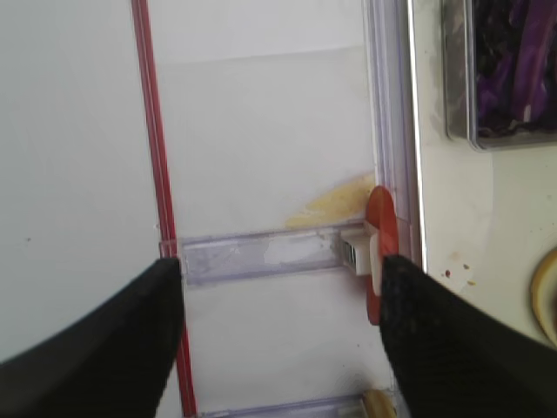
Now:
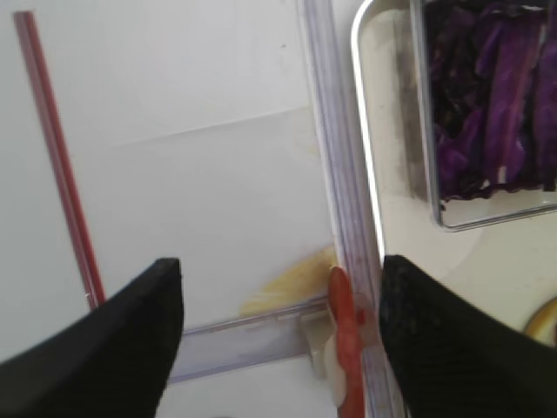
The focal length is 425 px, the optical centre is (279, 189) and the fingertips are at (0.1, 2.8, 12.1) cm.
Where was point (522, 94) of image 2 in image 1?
[547, 43]
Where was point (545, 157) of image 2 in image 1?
out of view
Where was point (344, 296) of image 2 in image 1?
[386, 210]
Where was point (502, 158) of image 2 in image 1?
[529, 98]
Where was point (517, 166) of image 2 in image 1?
[540, 106]
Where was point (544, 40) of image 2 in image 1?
out of view
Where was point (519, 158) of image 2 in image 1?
[542, 99]
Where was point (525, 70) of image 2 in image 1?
[550, 22]
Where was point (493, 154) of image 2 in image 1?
[521, 93]
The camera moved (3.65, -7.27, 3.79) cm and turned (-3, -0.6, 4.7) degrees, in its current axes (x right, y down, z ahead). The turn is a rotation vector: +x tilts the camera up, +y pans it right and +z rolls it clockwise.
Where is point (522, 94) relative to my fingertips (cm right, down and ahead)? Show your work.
In image 1: (547, 43)
Lens distortion: small
Without the rotation = (547, 43) rotated by (3, 0.6, -4.7) degrees = (545, -6)
Disparity in y = -6 - 94 = -100 px
Pixels from centre = -6 - 189 = -195 px
Depth = (focal length * move down - pixels from centre * move ahead) / disparity = (425 * (-7.27) - (-195) * 3.79) / (-100) = (-3089.75 - (-739.05)) / (-100) = -2350.7 / (-100) = 23.5 cm
Right of the camera = (x - centre x) * depth / focal length = (522 - 279) * 23.5 / 425 = 13.4 cm
Down from the camera = (y - centre y) * depth / focal length = (94 - 189) * 23.5 / 425 = -5.3 cm
From the fingertips = (right, down, depth) - fingertips = (13.4, -5.3, 23.5) - (0.1, 2.8, 12.1) = (13.3, -8.1, 11.4) cm
Between the fingers? no
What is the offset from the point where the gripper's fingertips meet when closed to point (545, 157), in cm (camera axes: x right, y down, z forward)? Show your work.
In image 1: out of view, so can't triangulate
Depth: about 24.1 cm
Right of the camera: about 14.9 cm
Down from the camera: about -1.8 cm
From the fingertips = (right, down, depth) - fingertips = (14.9, -1.8, 24.1) - (0.1, 2.8, 12.1) = (14.8, -4.6, 12.0) cm
Between the fingers? no
